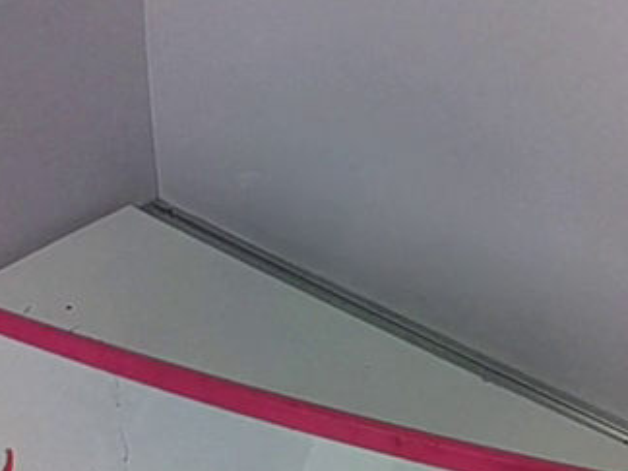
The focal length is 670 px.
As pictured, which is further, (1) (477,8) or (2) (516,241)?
(2) (516,241)

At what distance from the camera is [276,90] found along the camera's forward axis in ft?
2.094

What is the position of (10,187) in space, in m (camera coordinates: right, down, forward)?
(-0.329, -0.056, 0.676)

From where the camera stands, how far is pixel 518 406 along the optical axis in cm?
50.4

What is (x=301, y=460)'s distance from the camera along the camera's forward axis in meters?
0.138

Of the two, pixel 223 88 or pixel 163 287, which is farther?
pixel 223 88

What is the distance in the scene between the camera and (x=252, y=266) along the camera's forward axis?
714 millimetres

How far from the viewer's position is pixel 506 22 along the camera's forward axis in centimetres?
45.3

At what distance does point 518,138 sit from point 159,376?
0.397 metres

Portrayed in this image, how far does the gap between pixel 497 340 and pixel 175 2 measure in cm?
48.2

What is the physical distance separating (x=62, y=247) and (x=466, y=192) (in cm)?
43.9

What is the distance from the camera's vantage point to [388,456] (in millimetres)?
132

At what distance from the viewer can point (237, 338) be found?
57.8 cm

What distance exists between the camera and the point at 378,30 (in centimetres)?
53.2

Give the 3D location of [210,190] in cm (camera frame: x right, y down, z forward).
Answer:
(-12.0, -5.2, 76.9)

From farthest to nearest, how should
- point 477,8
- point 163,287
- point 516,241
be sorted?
point 163,287
point 516,241
point 477,8

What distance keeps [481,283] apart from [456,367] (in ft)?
0.247

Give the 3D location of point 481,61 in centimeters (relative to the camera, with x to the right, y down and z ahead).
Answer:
(12.3, -13.3, 47.9)

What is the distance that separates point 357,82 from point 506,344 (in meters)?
0.264

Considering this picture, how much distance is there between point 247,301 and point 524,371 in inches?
10.39

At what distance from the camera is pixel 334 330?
58.9 cm

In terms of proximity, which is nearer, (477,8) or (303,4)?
(477,8)

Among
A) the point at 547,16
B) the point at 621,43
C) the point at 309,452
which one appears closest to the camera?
the point at 309,452
